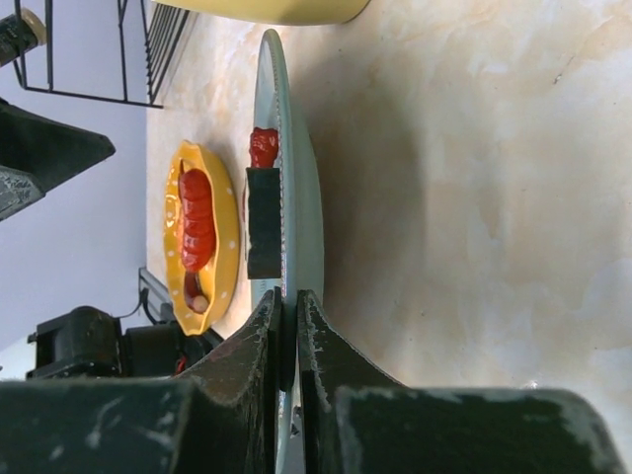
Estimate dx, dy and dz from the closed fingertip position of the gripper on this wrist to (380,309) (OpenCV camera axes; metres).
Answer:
(0.041, 0.015, 0.069)

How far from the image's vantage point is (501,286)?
0.525 feet

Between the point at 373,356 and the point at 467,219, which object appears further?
the point at 373,356

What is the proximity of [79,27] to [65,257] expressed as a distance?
0.377 meters

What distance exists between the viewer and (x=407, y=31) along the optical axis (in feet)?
0.650

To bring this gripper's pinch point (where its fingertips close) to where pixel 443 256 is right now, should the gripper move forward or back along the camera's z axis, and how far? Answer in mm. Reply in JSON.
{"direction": "forward", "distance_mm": 34}

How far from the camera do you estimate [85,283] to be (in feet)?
2.376

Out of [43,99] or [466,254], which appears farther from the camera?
[43,99]

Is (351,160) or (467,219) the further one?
(351,160)

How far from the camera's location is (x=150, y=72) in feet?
1.955

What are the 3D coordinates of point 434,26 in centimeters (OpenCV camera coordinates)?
(5.1, -9.0, 18.4)

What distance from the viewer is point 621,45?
0.413 feet

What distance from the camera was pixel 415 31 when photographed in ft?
0.637

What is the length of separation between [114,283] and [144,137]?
26.6cm

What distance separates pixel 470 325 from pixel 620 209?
0.068 m

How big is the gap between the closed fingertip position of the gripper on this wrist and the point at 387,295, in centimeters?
7.8

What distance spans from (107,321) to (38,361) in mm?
74

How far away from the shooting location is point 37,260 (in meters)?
0.678

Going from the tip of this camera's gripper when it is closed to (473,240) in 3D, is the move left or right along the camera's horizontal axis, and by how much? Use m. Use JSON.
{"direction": "right", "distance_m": 0.071}

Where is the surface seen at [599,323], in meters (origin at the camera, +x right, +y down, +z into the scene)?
(0.087, 0.026, 0.132)

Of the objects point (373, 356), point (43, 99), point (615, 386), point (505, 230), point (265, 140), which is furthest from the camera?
point (43, 99)

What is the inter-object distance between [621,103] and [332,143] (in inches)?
5.84

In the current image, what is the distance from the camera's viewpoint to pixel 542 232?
147 mm

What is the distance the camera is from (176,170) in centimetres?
46.9

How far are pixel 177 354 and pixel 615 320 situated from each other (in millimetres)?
450

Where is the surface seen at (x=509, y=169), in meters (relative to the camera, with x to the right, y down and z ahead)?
(0.070, -0.024, 0.156)

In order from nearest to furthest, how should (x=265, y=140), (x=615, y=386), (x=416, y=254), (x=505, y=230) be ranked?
1. (x=615, y=386)
2. (x=505, y=230)
3. (x=416, y=254)
4. (x=265, y=140)
